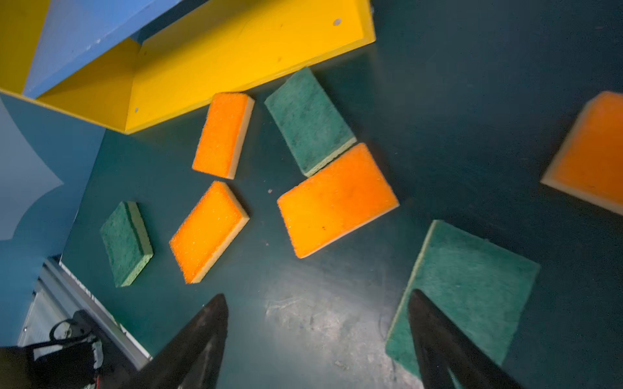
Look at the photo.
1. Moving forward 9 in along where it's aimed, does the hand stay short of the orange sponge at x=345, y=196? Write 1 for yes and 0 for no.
0
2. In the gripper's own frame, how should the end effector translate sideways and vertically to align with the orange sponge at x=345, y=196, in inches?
Right 1.4 in, down 1.1 in
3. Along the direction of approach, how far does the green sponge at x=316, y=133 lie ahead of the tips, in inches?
7.3 in
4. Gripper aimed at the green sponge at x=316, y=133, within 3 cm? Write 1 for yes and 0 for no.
1
